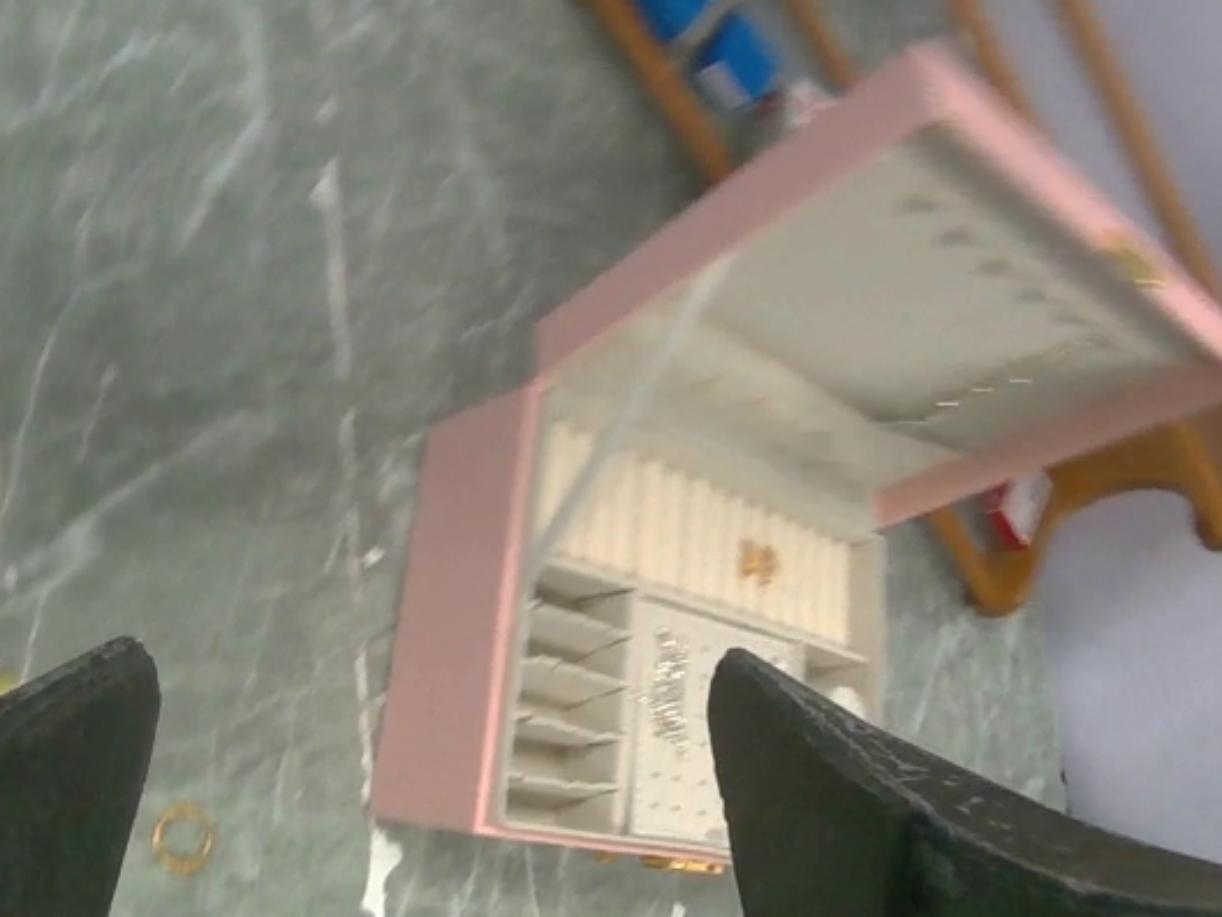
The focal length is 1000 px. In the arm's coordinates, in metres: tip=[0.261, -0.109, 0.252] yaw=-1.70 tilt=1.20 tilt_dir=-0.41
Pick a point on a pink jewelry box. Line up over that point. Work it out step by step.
Pink jewelry box: at (899, 323)
Going straight down, the gripper lands at: (33, 707)
Gap right in the picture ≈ 0.262 m
Gap up in the picture ≈ 0.152 m
Picture right, in the arm's axes = (cos(yaw), sin(yaw)) = (cos(-1.70), sin(-1.70)) = (-0.129, -0.992)
Picture up, in the arm's axes = (-sin(yaw), cos(yaw)) = (0.992, -0.129)
Move = gap right × picture right + gap up × picture up = 0.262 × (-0.129, -0.992) + 0.152 × (0.992, -0.129) = (0.117, -0.280) m
Goal = tip + move = (0.261, -0.109) + (0.117, -0.280) = (0.378, -0.389) m
Distance to move = √(0.117² + (-0.280)²) = 0.303 m
Lined up before moving (within 0.02 m)? 0.303 ≥ 0.02, so no
